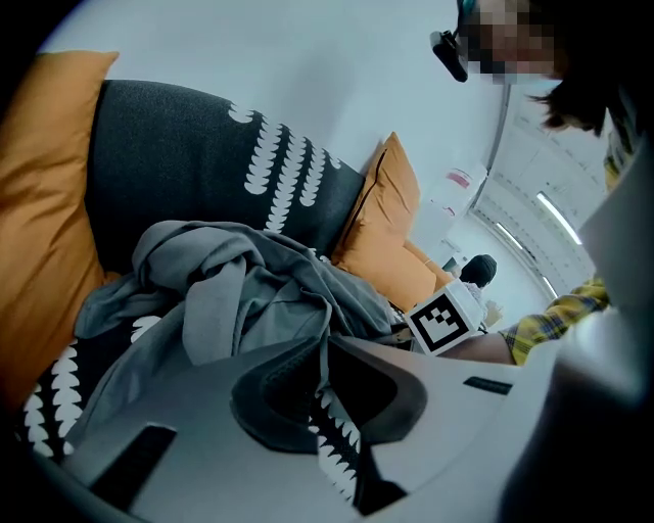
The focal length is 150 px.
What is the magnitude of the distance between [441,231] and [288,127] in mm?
1111

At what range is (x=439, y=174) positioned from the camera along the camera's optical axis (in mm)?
857

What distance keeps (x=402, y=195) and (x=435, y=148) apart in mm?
540

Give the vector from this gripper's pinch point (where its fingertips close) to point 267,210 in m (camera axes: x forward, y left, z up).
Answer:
(0.207, 0.132, 0.166)

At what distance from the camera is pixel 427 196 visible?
97.4 cm

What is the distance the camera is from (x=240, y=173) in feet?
0.795

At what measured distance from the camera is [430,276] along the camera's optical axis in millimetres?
485

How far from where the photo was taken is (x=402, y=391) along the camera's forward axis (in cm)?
4.7

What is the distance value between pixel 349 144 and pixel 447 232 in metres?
0.930

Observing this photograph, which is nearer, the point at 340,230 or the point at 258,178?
the point at 258,178

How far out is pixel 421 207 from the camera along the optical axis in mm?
1001

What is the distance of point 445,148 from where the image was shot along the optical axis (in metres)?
0.692

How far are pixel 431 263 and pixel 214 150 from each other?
0.879m

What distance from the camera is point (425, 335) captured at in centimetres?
15.9

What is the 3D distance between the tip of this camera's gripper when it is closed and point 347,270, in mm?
326

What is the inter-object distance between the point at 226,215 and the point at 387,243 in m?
0.436

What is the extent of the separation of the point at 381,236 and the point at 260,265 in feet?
1.248

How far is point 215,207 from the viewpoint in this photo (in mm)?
238

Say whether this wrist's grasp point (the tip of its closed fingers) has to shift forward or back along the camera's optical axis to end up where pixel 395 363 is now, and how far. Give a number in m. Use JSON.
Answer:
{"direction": "back", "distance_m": 0.045}

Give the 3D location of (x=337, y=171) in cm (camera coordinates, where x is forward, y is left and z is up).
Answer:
(40.6, -3.9, 26.4)

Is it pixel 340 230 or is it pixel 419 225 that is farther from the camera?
pixel 419 225

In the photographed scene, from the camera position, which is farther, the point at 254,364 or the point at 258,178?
the point at 258,178

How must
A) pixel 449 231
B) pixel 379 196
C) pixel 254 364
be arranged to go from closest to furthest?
pixel 254 364
pixel 379 196
pixel 449 231

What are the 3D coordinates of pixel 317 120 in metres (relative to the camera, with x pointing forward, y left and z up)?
(0.312, 0.017, 0.365)

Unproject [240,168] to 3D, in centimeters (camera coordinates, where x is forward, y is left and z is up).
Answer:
(23.8, 15.3, 17.4)

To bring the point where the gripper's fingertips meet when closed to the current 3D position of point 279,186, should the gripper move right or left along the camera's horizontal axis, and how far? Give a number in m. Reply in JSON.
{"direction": "left", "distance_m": 0.105}

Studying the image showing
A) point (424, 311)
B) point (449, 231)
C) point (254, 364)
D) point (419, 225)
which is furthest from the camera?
point (419, 225)
